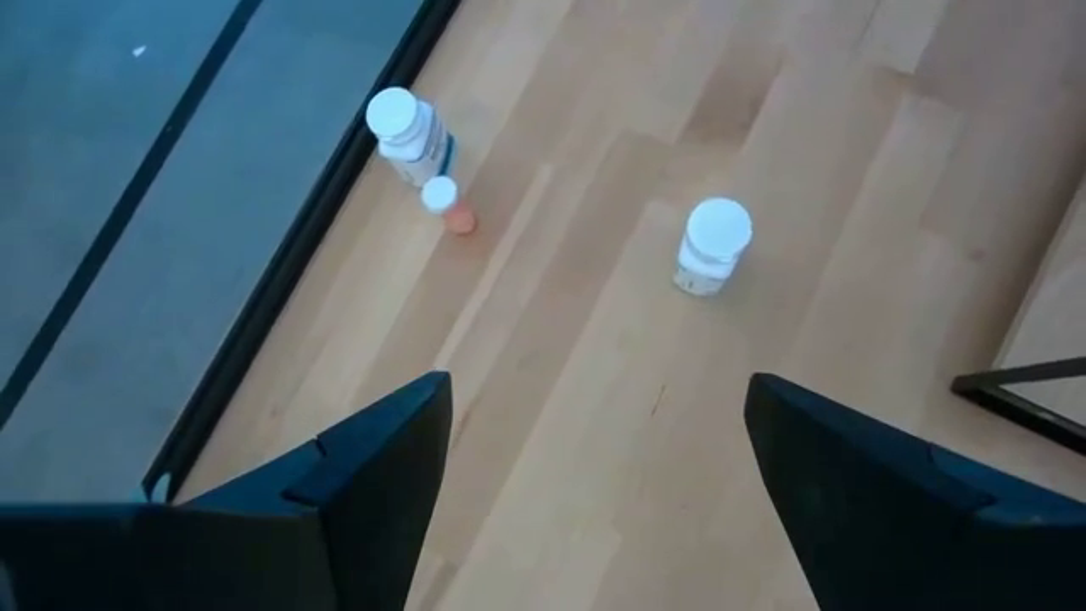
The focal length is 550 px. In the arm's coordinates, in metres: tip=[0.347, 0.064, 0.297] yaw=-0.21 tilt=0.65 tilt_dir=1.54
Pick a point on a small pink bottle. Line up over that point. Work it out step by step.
Small pink bottle: pixel (443, 202)
Spot straight below the gripper: (621, 454)
Error right in the image ≈ -0.119 m
Error up in the image ≈ 0.175 m
Image right, in the arm's axes = (cos(yaw), sin(yaw)) = (cos(-0.21), sin(-0.21)) = (0.978, -0.208)
Image up, in the arm's axes = (-sin(yaw), cos(yaw)) = (0.208, 0.978)
Move = error right × image right + error up × image up = -0.119 × (0.978, -0.208) + 0.175 × (0.208, 0.978) = (-0.080, 0.196) m
New position = tip + move = (0.347, 0.064) + (-0.080, 0.196) = (0.267, 0.260) m
Distance to move = √((-0.080)² + 0.196²) = 0.212 m
Lined up before moving (within 0.02 m)? 0.212 ≥ 0.02, so no
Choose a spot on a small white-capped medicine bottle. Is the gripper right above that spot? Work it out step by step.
Small white-capped medicine bottle: pixel (416, 145)
Spot straight below the gripper: (621, 454)
Error right in the image ≈ -0.141 m
Error up in the image ≈ 0.222 m
Image right, in the arm's axes = (cos(yaw), sin(yaw)) = (cos(-0.21), sin(-0.21)) = (0.978, -0.208)
Image up, in the arm's axes = (-sin(yaw), cos(yaw)) = (0.208, 0.978)
Move = error right × image right + error up × image up = -0.141 × (0.978, -0.208) + 0.222 × (0.208, 0.978) = (-0.092, 0.246) m
New position = tip + move = (0.347, 0.064) + (-0.092, 0.246) = (0.255, 0.310) m
Distance to move = √((-0.092)² + 0.246²) = 0.263 m
Lined up (within 0.02 m)? 0.263 ≥ 0.02, so no
